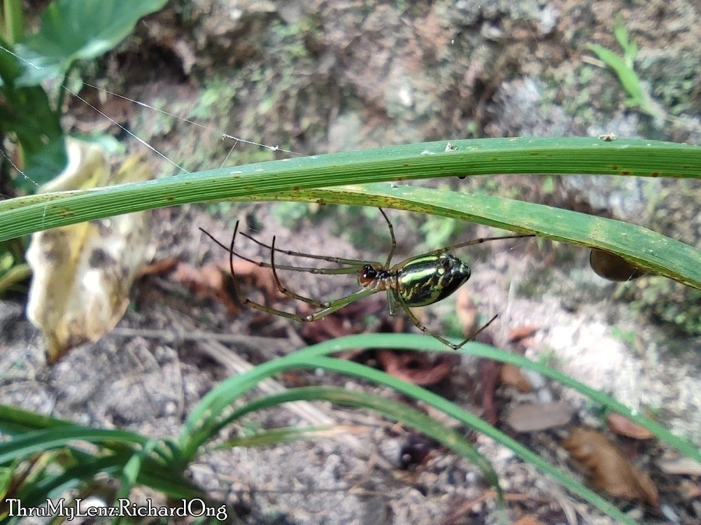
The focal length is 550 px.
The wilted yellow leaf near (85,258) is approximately 0.7 inches in width.
